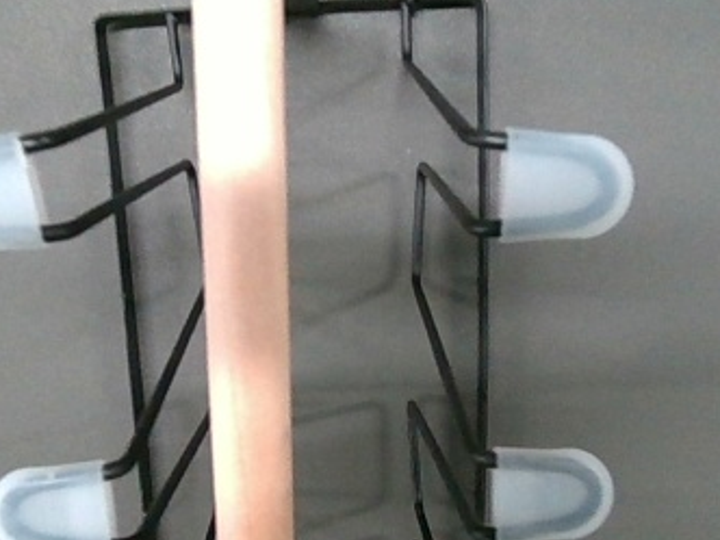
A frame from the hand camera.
### At which pixel can you see any rod, and how far away, in cm?
(x=246, y=246), 12.6 cm

### Locate the holder and estimate the distance from the camera (cm).
(x=443, y=246), 30.7 cm

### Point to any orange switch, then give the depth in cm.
This photo doesn't show any orange switch.

